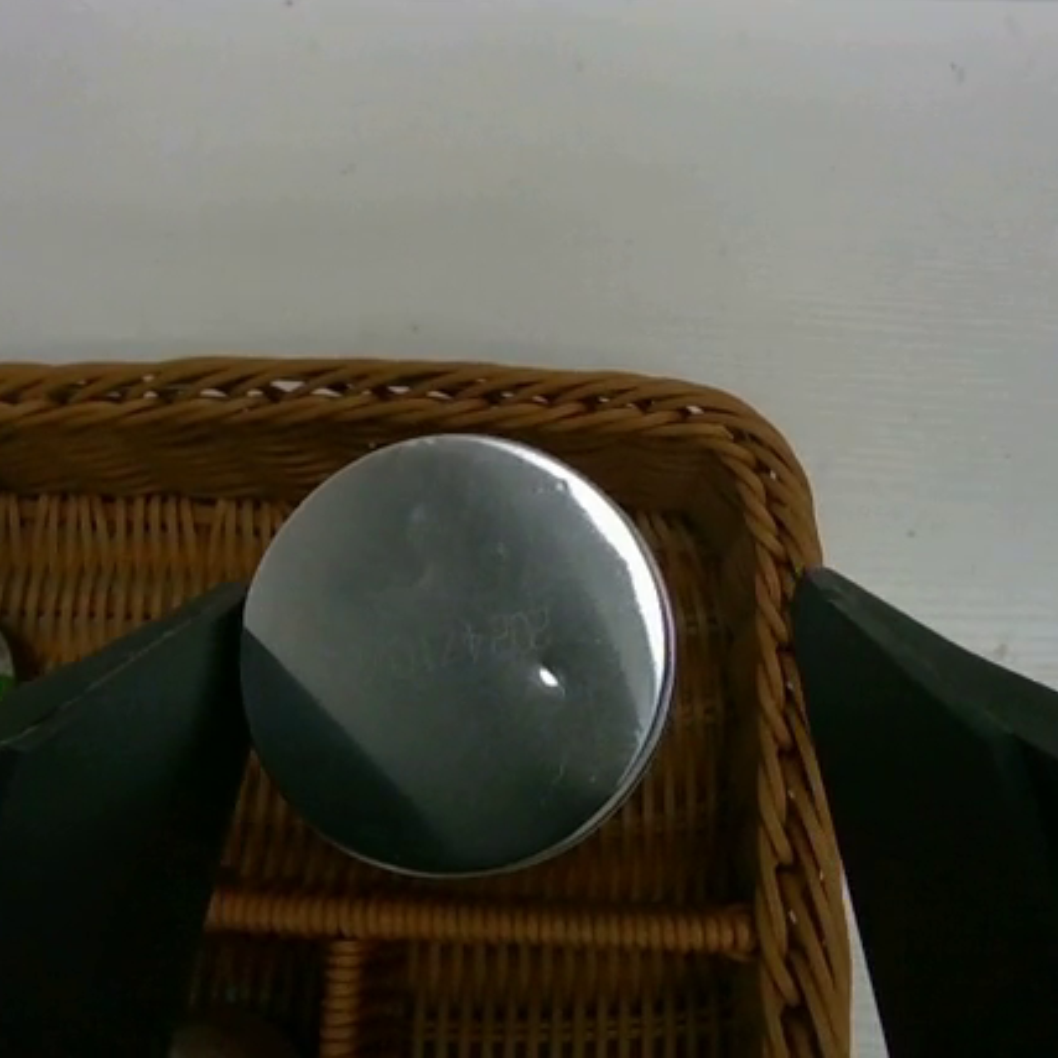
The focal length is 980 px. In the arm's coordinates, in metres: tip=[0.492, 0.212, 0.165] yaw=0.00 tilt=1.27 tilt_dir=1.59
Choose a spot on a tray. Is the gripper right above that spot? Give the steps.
Tray: pixel (70, 499)
Spot straight below the gripper: (529, 598)
Error right in the image ≈ -0.154 m
Error up in the image ≈ 0.069 m
Image right, in the arm's axes = (cos(yaw), sin(yaw)) = (cos(0.00), sin(0.00)) = (1.000, 0.000)
Image up, in the arm's axes = (-sin(yaw), cos(yaw)) = (0.000, 1.000)
Move = error right · image right + error up · image up = -0.154 · (1.000, 0.000) + 0.069 · (0.000, 1.000) = (-0.154, 0.069) m
New position = tip + move = (0.492, 0.212) + (-0.154, 0.069) = (0.338, 0.281) m
Distance to move = √((-0.154)² + 0.069²) = 0.169 m
Lined up (within 0.02 m)? 0.169 ≥ 0.02, so no
